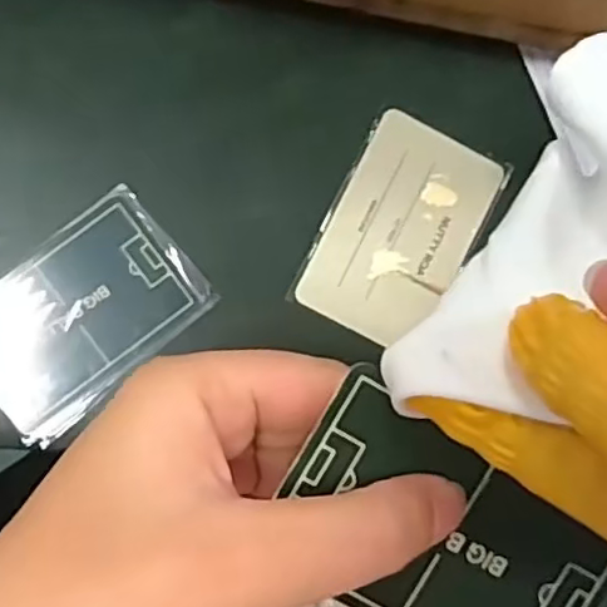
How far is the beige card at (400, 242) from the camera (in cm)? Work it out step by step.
Opposite edges: (448, 135), (345, 327)
Real size ~ 8.5 cm
Size in pixels = sqrt((448 - 345)**2 + (327 - 135)**2) = 218 px
Focal length ~ 770 px
Distance from the camera = focal length * real size / size in pixels = 770 * 8.5 / 218 = 30.0 cm
